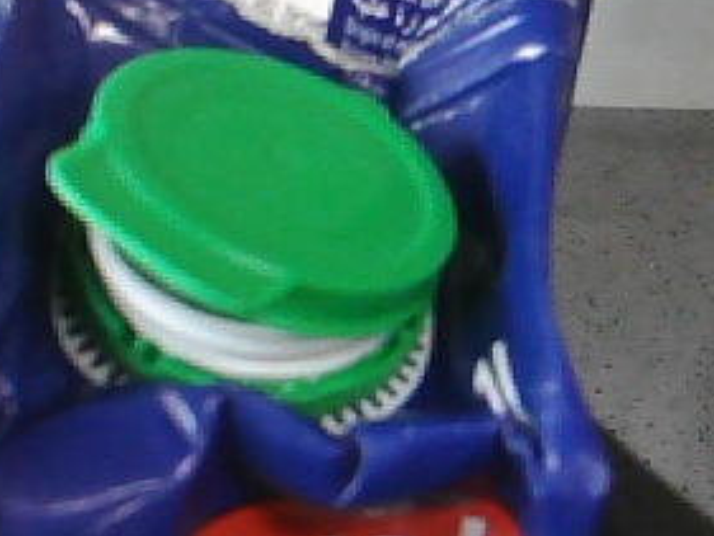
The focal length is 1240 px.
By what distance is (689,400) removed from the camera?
397 millimetres

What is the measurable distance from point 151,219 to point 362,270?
14 millimetres

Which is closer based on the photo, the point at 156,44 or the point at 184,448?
the point at 184,448

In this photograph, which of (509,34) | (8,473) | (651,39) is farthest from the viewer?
(651,39)

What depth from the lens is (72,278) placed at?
0.281ft

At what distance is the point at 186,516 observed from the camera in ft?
0.260

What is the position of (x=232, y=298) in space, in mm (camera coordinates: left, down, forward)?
(8, 2, 79)

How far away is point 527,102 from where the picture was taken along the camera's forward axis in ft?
0.307

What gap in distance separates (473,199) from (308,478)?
0.089 feet

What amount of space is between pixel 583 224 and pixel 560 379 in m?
0.402

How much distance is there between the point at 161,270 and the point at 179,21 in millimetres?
28

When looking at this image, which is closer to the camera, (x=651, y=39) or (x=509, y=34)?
(x=509, y=34)

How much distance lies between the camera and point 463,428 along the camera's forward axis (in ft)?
0.281

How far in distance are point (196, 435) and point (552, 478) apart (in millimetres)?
23

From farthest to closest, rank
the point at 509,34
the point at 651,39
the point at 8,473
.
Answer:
the point at 651,39 > the point at 509,34 > the point at 8,473

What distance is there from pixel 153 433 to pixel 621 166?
1.528ft

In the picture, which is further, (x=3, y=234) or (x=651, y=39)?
(x=651, y=39)

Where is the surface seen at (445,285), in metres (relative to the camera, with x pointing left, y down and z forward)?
(-0.007, 0.001, 0.097)

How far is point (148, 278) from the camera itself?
8.3 cm

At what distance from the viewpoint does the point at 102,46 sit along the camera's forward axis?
0.313 feet

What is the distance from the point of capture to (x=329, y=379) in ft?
0.281

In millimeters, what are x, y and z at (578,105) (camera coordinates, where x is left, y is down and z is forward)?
(-101, -75, 574)

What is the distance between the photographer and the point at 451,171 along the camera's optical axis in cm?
9.9
